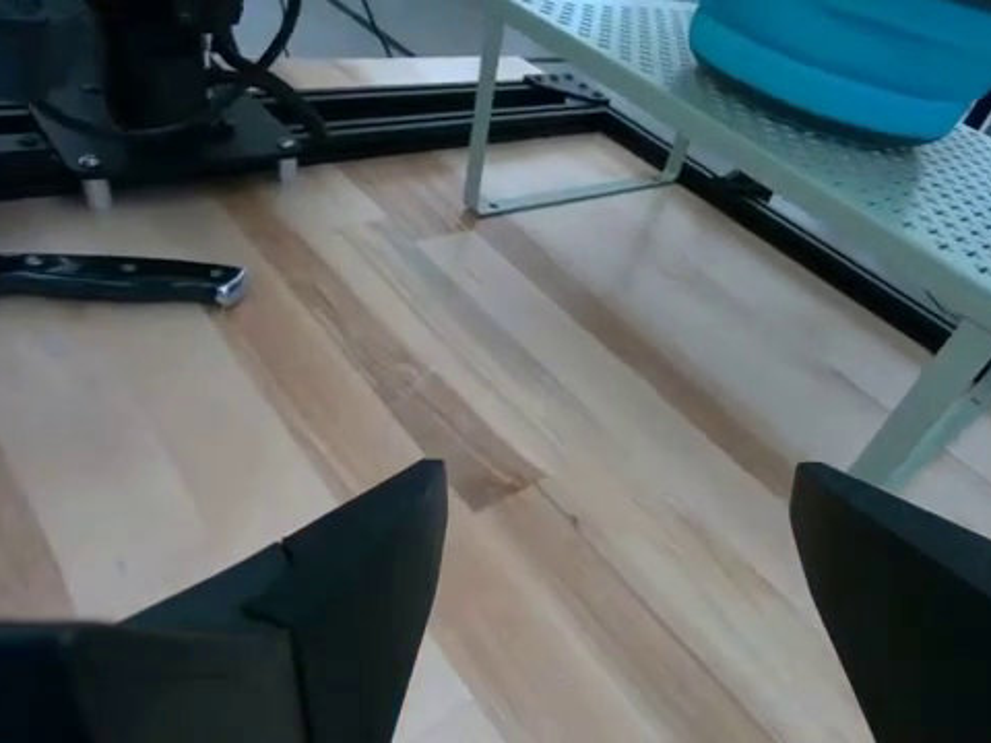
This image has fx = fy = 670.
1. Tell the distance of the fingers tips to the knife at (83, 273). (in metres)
0.307 m.
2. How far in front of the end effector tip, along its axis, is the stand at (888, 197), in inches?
7.4 in.
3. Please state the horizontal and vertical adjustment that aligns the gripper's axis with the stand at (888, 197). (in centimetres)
12.5 cm to the right and 2.8 cm up.
